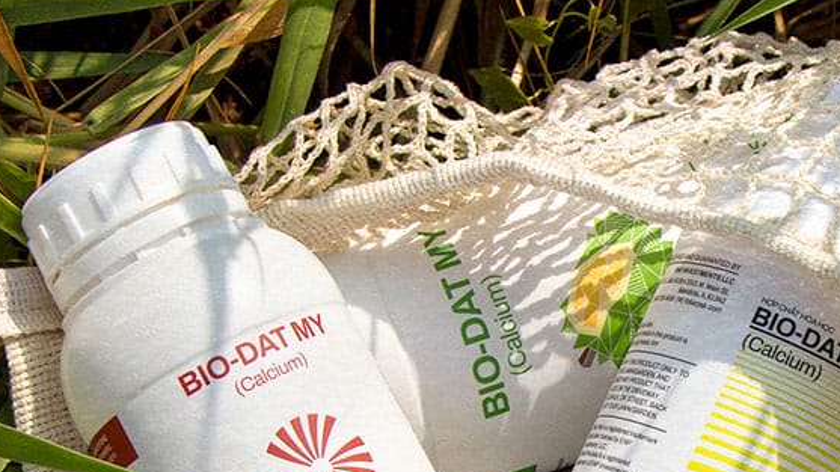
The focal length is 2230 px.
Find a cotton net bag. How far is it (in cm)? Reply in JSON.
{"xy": [649, 147], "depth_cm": 79.0}
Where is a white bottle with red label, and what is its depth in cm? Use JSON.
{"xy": [278, 469], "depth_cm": 69.0}
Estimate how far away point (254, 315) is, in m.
0.69
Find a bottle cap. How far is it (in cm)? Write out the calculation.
Location: (124, 201)
Edges: (30, 249), (220, 154)
Size in pixels = √((220 − 30)² + (249 − 154)²) = 212 px
Real size ≈ 6.6 cm
Distance = focal length × real size ÷ size in pixels = 2230 × 6.6 ÷ 212 = 69.4 cm
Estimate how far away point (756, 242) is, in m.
0.73
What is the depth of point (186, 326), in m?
0.69
